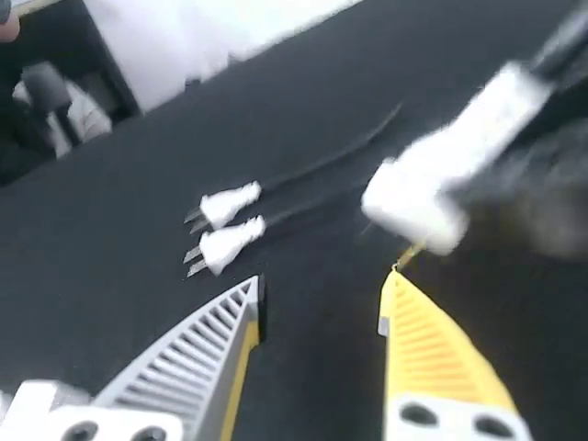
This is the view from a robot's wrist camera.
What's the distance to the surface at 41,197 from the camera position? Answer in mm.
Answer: 339 mm
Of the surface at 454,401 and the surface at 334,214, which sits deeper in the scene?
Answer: the surface at 334,214
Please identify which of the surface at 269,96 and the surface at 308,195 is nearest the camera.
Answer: the surface at 308,195
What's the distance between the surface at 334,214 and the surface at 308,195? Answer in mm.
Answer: 27 mm
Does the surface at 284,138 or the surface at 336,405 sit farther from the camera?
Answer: the surface at 284,138
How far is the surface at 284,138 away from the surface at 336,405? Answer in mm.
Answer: 211 mm
